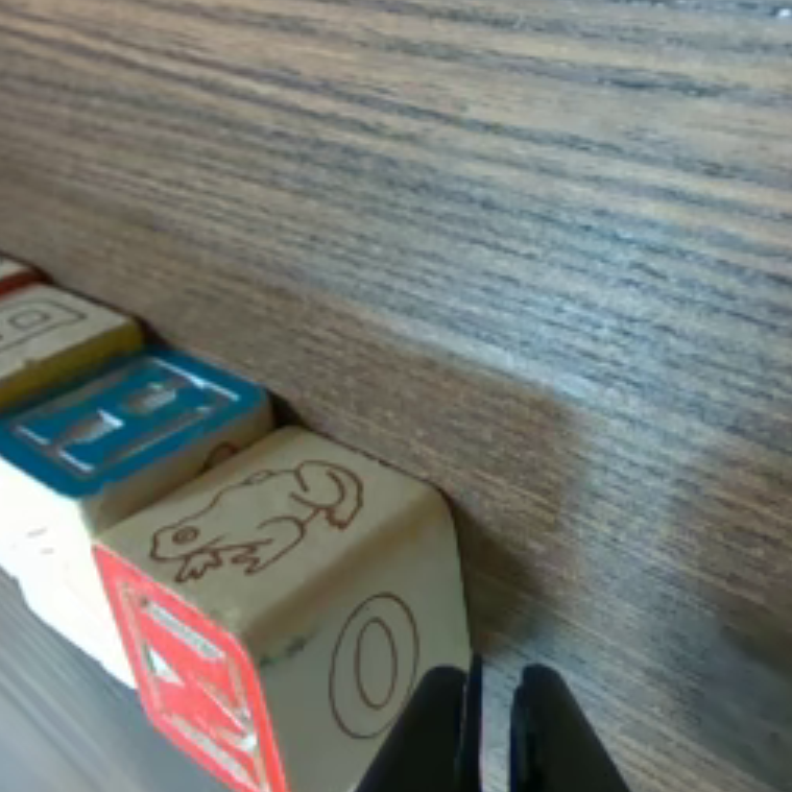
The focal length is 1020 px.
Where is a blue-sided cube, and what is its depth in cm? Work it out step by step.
Position in the image: (133, 427)
Edge pixels: (31, 479), (235, 377)
Apparent size = √((235 - 31)² + (479 - 377)²) = 228 px
Real size ≈ 2.8 cm
Distance from the camera = focal length · real size / apparent size = 1020 · 2.8 / 228 = 12.5 cm
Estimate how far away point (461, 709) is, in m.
0.083
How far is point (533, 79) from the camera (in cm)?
8.5
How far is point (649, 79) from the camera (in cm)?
7.8
